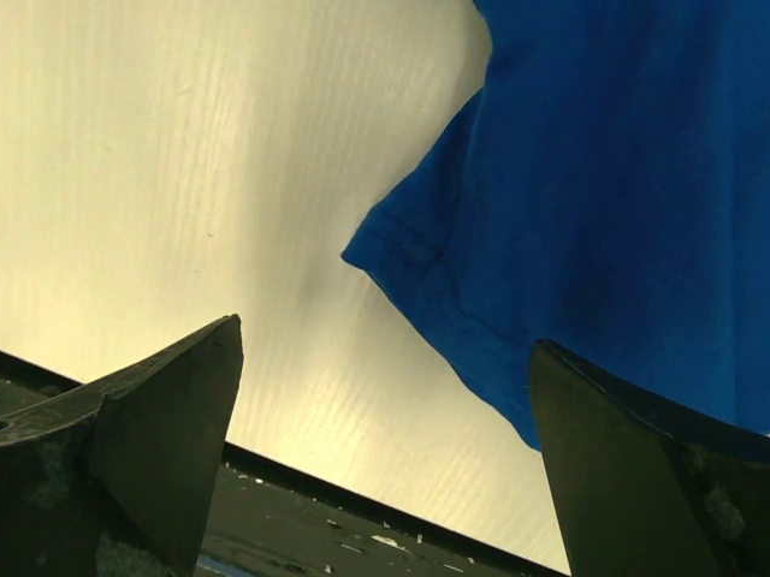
Tell me the sideways offset of the royal blue t-shirt near (639, 215) relative to the end effector. Measure in cm. Round it.

right 7 cm

